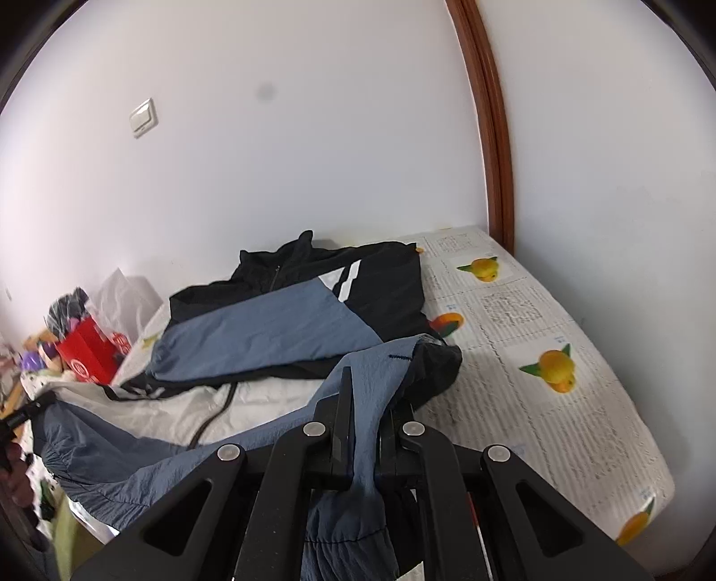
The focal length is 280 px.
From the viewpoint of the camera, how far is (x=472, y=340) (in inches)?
13.03

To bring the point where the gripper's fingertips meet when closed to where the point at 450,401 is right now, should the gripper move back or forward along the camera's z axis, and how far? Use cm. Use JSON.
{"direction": "forward", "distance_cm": 13.8}

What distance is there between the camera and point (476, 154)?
0.526 metres

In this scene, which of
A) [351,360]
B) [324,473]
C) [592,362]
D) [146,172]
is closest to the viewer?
[324,473]

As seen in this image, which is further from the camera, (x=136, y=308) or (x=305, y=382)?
(x=136, y=308)

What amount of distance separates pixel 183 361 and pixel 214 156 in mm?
452

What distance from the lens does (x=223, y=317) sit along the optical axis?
0.459 metres

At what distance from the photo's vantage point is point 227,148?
0.493 m

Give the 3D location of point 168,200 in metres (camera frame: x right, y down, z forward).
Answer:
(-0.505, -0.261, 0.538)

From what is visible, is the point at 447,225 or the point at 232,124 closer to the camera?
the point at 232,124

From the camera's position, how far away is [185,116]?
430mm

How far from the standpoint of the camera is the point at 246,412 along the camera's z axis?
0.292m

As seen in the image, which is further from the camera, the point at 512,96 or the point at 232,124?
the point at 232,124

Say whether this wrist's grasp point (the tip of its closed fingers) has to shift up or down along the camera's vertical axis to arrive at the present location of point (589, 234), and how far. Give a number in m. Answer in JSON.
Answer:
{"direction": "up", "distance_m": 0.145}

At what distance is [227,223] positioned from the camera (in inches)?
23.30

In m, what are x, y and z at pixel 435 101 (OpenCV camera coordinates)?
(0.150, -0.431, 0.461)

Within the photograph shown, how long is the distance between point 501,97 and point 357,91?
303mm

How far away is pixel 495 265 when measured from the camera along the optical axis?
1.502ft

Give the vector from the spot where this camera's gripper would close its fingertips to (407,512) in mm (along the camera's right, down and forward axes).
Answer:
(14, 39, -53)

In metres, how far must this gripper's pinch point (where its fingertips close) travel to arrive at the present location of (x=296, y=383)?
0.214

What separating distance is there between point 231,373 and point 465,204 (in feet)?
1.948

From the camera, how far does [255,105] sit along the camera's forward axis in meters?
0.447

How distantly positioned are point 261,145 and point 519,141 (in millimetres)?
548

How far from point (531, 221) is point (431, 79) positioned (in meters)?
0.373

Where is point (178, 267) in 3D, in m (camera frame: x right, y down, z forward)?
(-0.527, -0.097, 0.644)

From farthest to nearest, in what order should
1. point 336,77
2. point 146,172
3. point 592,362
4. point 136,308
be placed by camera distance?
point 136,308, point 146,172, point 336,77, point 592,362

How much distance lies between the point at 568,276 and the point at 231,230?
2.434 feet
